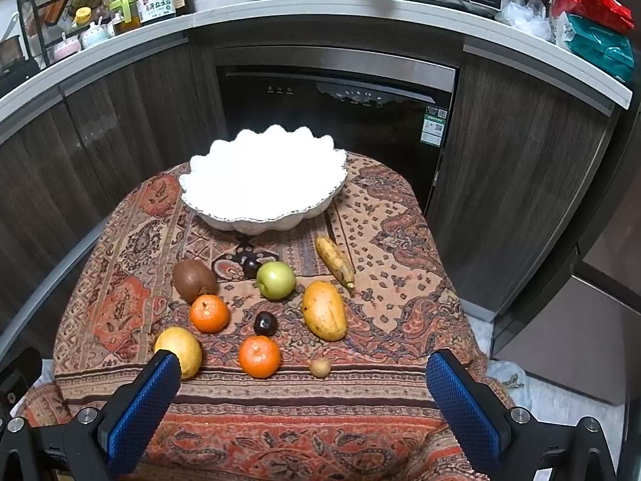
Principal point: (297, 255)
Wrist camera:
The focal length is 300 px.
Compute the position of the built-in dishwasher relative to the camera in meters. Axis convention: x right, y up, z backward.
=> (0.081, 0.320, -0.627)
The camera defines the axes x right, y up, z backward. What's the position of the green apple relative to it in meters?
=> (-0.032, -0.019, -0.362)
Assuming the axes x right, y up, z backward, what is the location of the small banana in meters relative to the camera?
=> (0.042, 0.003, -0.387)
